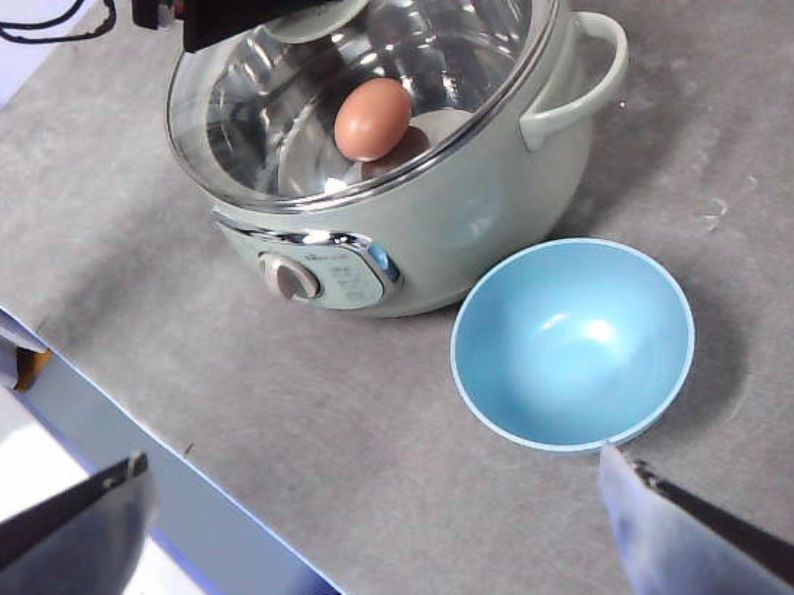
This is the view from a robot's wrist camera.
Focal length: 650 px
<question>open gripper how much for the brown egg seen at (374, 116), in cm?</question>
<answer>~5.8 centimeters</answer>
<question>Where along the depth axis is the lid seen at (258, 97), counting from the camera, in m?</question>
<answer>~0.454 meters</answer>
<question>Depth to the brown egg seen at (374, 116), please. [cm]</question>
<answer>~42.0 centimeters</answer>
